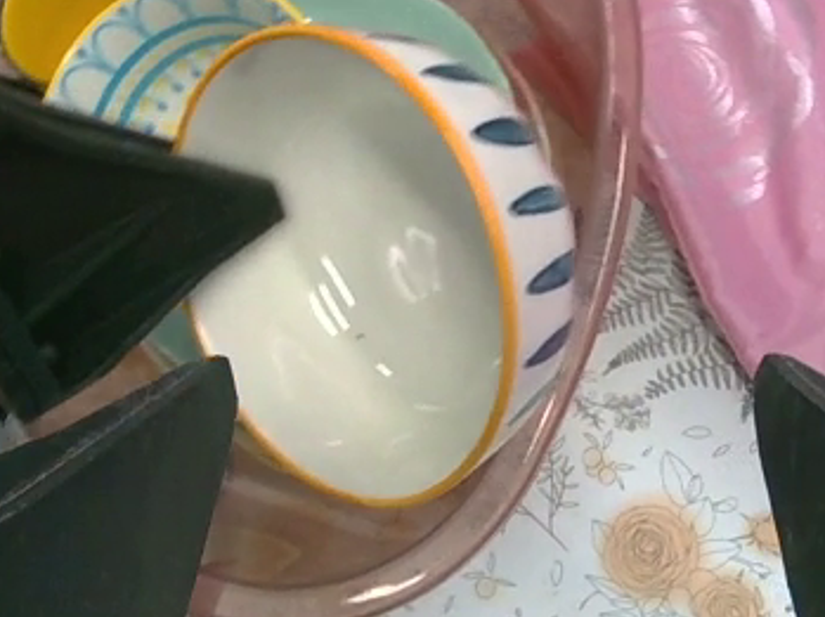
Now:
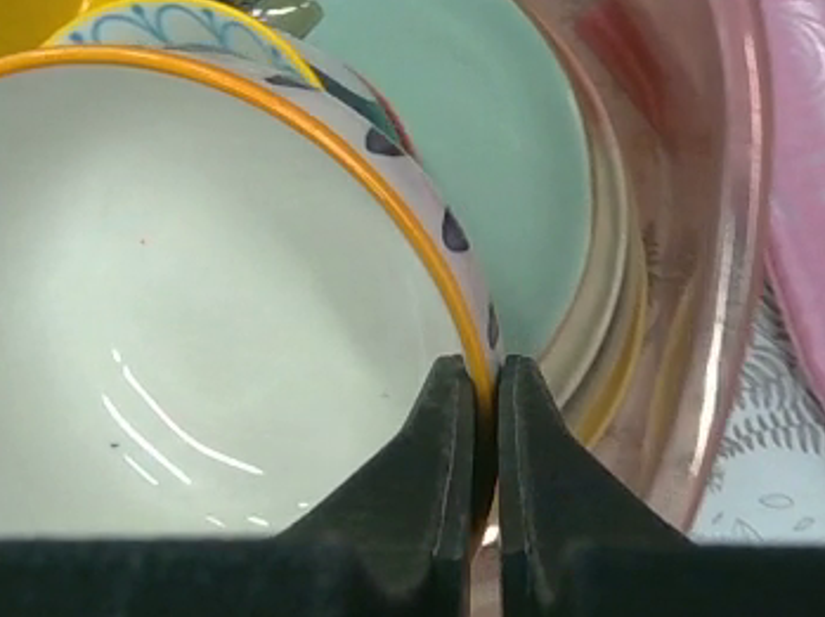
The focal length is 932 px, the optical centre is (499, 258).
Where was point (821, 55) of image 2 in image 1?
[709, 70]
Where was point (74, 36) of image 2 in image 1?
[121, 11]
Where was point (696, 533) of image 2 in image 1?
[630, 464]
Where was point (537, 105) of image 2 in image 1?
hidden
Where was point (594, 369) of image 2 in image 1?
hidden
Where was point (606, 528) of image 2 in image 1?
on the gripper
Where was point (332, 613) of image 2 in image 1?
on the gripper
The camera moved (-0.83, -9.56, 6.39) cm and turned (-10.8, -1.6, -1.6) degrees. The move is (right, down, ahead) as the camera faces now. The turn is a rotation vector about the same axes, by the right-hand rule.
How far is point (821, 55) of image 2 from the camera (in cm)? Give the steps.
Same point in image 1: (709, 70)
Lens distortion: small
With the camera's turn undone = (709, 70) rotated by (10.8, 1.6, 1.6) degrees = (758, -118)
Parallax in y = -118 - 55 = -173 px
Pixels from centre = -118 - 258 = -376 px
Depth = (focal length × move down - pixels from centre × move ahead) / parallax = (932 × (-9.56) - (-376) × 6.39) / (-173) = (-8909.92 - (-2402.64)) / (-173) = -6507.28 / (-173) = 37.6 cm
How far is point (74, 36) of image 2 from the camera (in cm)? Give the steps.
Same point in image 1: (121, 11)
Lens distortion: small
With the camera's turn undone = (121, 11) rotated by (10.8, 1.6, 1.6) degrees = (135, -196)
Parallax in y = -196 - 36 = -232 px
Pixels from centre = -196 - 258 = -454 px
Depth = (focal length × move down - pixels from centre × move ahead) / parallax = (932 × (-9.56) - (-454) × 6.39) / (-232) = (-8909.92 - (-2901.06)) / (-232) = -6008.86 / (-232) = 25.9 cm
